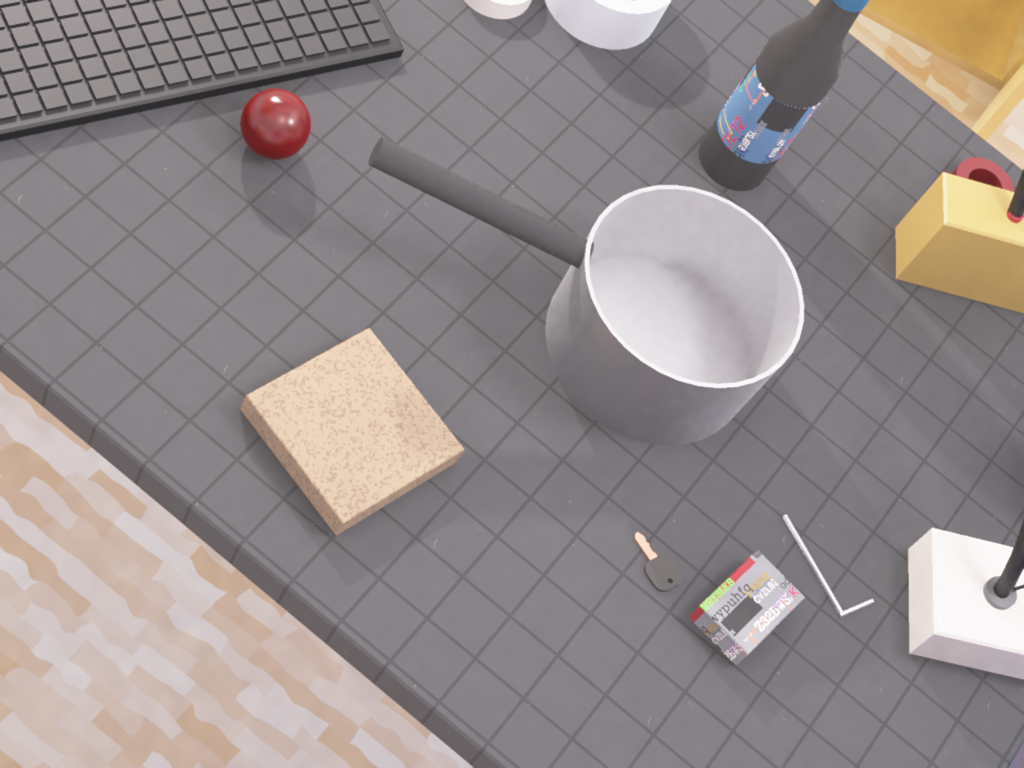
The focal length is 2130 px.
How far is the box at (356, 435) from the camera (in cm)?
151.6
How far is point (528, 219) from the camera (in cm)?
150.4
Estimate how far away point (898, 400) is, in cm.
166.4
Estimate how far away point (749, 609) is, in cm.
150.3
